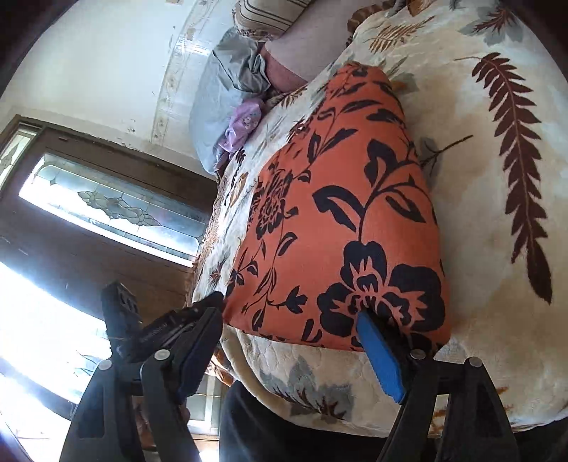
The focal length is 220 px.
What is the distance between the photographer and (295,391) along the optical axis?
0.191 metres

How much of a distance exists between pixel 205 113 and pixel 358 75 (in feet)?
2.877

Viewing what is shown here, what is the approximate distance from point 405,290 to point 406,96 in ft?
0.717

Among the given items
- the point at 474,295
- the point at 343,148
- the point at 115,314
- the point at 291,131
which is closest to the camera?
the point at 474,295

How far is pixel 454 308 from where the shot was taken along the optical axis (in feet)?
0.306

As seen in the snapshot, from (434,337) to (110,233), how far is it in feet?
4.058

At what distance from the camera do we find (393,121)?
0.116m

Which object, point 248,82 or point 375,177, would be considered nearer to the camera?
point 375,177

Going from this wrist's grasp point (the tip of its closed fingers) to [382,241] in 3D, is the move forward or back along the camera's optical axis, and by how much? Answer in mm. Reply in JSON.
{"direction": "back", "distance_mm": 28}

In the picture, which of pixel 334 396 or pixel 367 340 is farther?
pixel 334 396

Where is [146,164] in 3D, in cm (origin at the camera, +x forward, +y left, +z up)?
(100.9, 83.1, 49.4)

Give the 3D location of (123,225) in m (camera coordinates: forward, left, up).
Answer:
(0.887, 0.852, 0.122)

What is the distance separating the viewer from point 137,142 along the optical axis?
101.8 centimetres

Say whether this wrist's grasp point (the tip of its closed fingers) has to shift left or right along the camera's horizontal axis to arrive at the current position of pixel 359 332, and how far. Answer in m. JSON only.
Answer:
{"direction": "right", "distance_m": 0.035}

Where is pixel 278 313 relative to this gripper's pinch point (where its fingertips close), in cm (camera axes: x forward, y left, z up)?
(4.6, 1.0, -1.6)

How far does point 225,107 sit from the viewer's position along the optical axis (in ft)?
2.189

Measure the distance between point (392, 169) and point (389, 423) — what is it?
165mm

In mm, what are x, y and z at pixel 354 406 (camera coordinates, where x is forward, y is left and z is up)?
(132, -50, -121)

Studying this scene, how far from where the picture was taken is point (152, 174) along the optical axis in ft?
3.369

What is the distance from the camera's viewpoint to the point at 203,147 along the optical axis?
0.898 metres

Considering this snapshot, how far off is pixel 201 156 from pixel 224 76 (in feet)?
1.438

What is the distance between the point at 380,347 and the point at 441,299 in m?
0.034

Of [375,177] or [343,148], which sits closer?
[375,177]

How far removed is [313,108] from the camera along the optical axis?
38.5 cm

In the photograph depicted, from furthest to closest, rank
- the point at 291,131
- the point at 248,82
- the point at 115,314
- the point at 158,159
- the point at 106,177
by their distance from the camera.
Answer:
the point at 158,159
the point at 106,177
the point at 248,82
the point at 291,131
the point at 115,314

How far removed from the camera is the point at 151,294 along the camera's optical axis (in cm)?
89.3

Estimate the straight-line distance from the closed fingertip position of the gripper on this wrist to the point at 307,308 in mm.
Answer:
24
